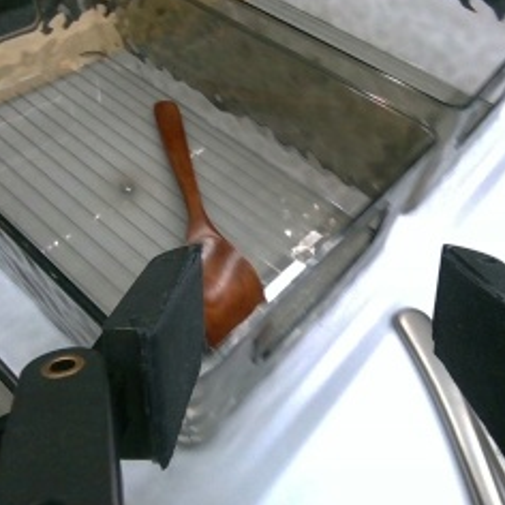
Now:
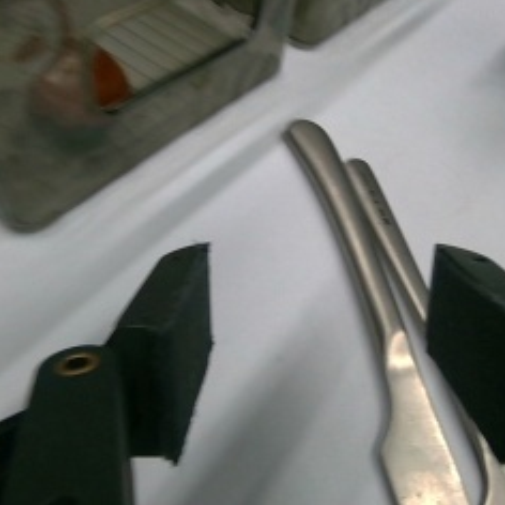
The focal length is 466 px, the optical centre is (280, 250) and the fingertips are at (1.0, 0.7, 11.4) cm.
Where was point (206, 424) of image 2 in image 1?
out of view
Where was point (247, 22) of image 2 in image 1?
[378, 213]
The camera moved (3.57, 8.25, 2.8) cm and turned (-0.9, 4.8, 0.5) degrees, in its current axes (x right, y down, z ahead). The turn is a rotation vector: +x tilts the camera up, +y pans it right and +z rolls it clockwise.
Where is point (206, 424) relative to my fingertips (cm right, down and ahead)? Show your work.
Same point in image 1: out of view, so can't triangulate
Depth by eye ~ 13.3 cm
Right of the camera = (x - centre x) * depth / focal length = (206 - 280) * 13.3 / 466 = -2.1 cm
Down from the camera = (y - centre y) * depth / focal length = (424 - 250) * 13.3 / 466 = 5.0 cm
From the fingertips = (right, down, depth) - fingertips = (-2.1, 5.0, 13.3) - (1.0, 0.7, 11.4) = (-3.1, 4.3, 1.9) cm
Between the fingers? no
